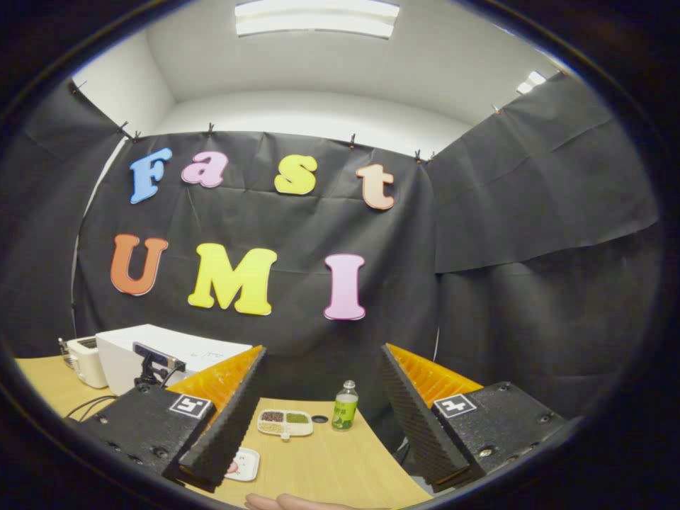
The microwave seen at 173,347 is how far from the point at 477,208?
116.8 cm.
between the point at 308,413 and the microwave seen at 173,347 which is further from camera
The point at 308,413.
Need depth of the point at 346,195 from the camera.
97.0 cm.
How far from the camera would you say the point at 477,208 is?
76.6 cm.
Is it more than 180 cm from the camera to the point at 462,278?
No.
